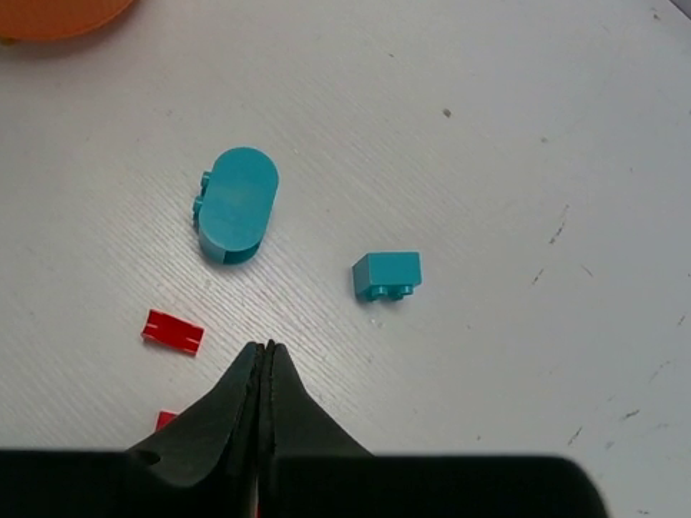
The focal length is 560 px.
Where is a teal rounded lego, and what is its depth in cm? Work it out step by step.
Location: (233, 206)
Edge pixels: (217, 262), (249, 148)
Size in pixels = √((249 − 217)² + (262 − 148)²) = 118 px
Real size ≈ 6.8 cm
Depth = focal length × real size ÷ size in pixels = 560 × 6.8 ÷ 118 = 32.3 cm
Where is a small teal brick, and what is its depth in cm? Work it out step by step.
Location: (382, 275)
Edge pixels: (354, 278), (421, 274)
Size in pixels = √((421 − 354)² + (278 − 274)²) = 67 px
Real size ≈ 4.0 cm
Depth = focal length × real size ÷ size in pixels = 560 × 4.0 ÷ 67 = 33.4 cm
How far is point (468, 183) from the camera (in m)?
0.38
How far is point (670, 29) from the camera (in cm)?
43.3
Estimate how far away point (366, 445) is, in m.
0.33
